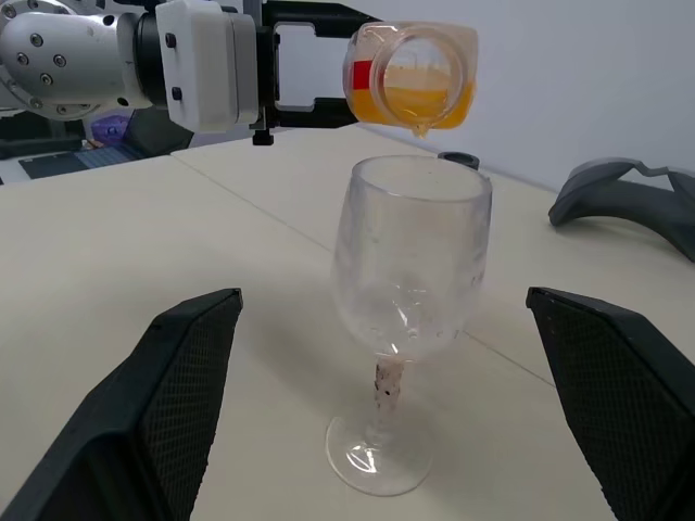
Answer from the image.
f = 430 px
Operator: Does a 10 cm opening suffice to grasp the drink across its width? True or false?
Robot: true
